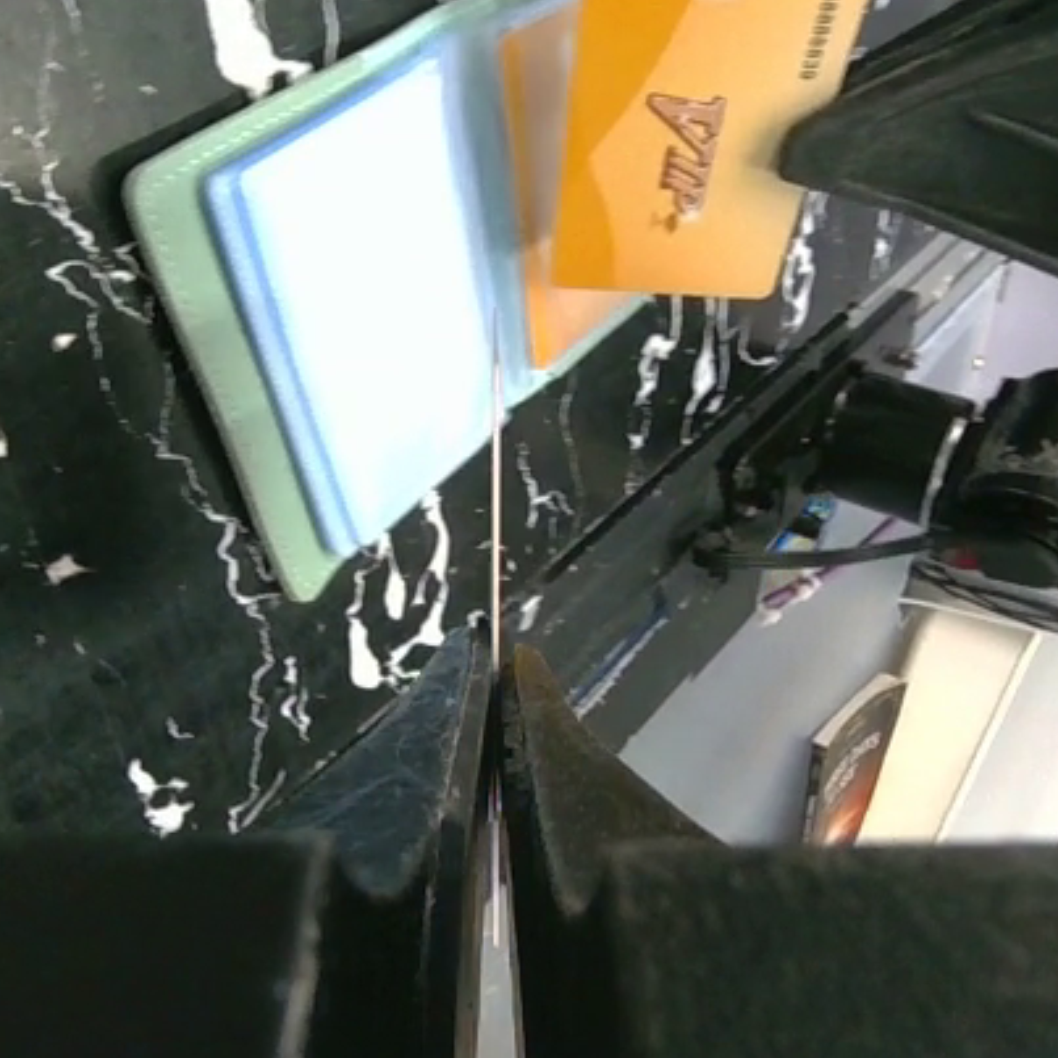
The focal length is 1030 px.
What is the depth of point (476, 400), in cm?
25.9
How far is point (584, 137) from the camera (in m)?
0.21
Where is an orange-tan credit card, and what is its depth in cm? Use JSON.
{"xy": [720, 17], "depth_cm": 19.0}
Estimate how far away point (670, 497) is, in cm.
39.4
